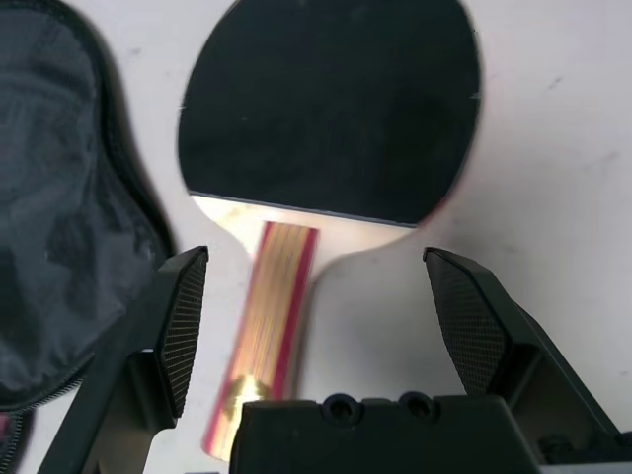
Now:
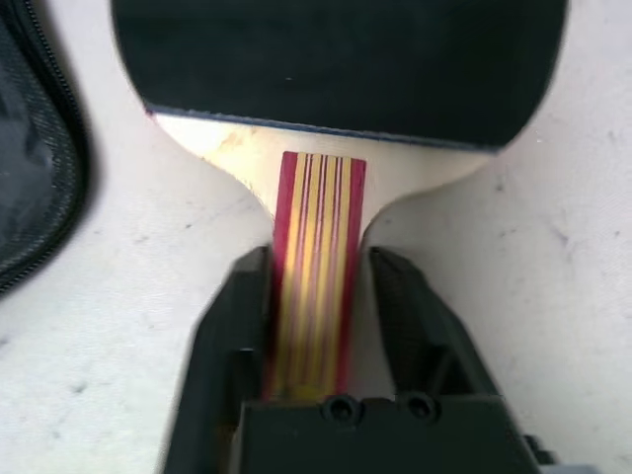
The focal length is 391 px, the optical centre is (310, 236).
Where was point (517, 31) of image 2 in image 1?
[449, 83]
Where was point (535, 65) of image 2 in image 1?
[467, 101]
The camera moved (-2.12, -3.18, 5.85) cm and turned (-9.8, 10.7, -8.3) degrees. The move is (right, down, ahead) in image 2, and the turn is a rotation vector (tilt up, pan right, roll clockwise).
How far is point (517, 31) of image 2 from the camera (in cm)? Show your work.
In image 1: (449, 83)
Lens distortion: small
Corrected for the turn = (449, 83) rotated by (9.8, -10.7, 8.3) degrees = (404, 29)
Shift in x = 404 - 517 = -113 px
Pixels from centre = 404 - 310 = 94 px
Depth = (focal length × move right - pixels from centre × move ahead) / shift = (391 × (-2.12) - 94 × 5.85) / (-113) = (-828.92 - 549.9) / (-113) = -1378.82 / (-113) = 12.2 cm
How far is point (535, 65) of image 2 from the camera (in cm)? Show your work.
In image 1: (467, 101)
Lens distortion: small
Corrected for the turn = (467, 101) rotated by (9.8, -10.7, 8.3) degrees = (418, 52)
Shift in x = 418 - 535 = -117 px
Pixels from centre = 418 - 310 = 108 px
Depth = (focal length × move right - pixels from centre × move ahead) / shift = (391 × (-2.12) - 108 × 5.85) / (-117) = (-828.92 - 631.8) / (-117) = -1460.72 / (-117) = 12.5 cm
